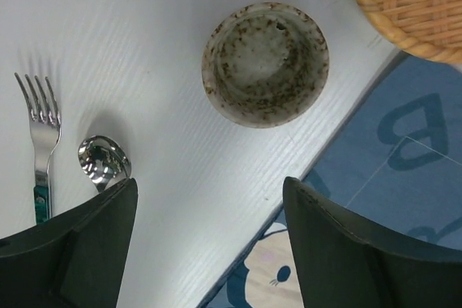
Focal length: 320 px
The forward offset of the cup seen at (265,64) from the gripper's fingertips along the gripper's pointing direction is 9.7 cm.
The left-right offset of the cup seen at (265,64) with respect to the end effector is 3.7 cm to the right.
